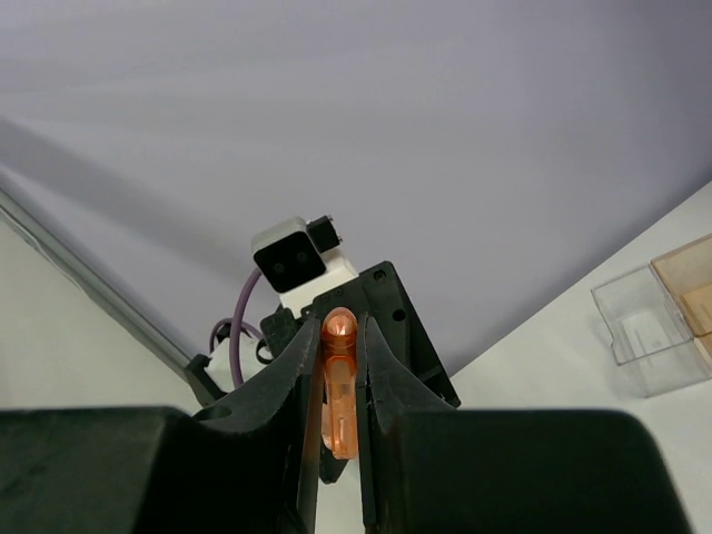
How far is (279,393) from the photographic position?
84mm

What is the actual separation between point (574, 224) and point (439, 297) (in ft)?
0.851

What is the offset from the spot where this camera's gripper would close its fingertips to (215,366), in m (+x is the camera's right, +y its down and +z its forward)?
(-0.163, 0.095, 0.367)

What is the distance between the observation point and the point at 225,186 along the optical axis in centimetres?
68.4

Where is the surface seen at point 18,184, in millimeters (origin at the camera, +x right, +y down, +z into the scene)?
(-516, -130, 660)

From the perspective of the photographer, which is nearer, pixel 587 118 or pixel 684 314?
pixel 684 314

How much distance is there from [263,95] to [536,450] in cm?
68.6

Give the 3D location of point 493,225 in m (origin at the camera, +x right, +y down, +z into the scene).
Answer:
(0.226, -0.075, 0.736)

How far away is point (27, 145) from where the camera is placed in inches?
25.26

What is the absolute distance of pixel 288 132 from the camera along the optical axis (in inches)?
26.14

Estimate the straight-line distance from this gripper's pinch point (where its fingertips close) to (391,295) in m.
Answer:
0.125

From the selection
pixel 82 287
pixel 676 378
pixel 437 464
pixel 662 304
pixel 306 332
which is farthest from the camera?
pixel 82 287

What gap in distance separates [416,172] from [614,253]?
373 mm

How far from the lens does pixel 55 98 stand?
2.041ft

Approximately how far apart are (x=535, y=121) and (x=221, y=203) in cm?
50.9

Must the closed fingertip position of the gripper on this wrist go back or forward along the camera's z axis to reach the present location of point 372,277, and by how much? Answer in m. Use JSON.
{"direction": "forward", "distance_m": 0.134}

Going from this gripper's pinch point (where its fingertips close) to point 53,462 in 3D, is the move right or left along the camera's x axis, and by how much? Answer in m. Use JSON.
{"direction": "left", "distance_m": 0.017}

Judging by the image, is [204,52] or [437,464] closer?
[437,464]

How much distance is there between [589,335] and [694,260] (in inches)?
6.48

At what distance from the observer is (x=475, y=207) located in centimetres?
72.4

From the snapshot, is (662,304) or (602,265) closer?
(662,304)

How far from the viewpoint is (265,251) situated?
29.8 centimetres

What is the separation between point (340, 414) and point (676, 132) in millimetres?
810

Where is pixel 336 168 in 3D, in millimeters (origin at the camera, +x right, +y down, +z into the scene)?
(-34, -158, 688)

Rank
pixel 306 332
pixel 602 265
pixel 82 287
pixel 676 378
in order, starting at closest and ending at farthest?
1. pixel 306 332
2. pixel 676 378
3. pixel 82 287
4. pixel 602 265

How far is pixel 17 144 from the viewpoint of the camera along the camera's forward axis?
2.101 ft

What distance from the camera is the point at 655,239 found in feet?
2.279
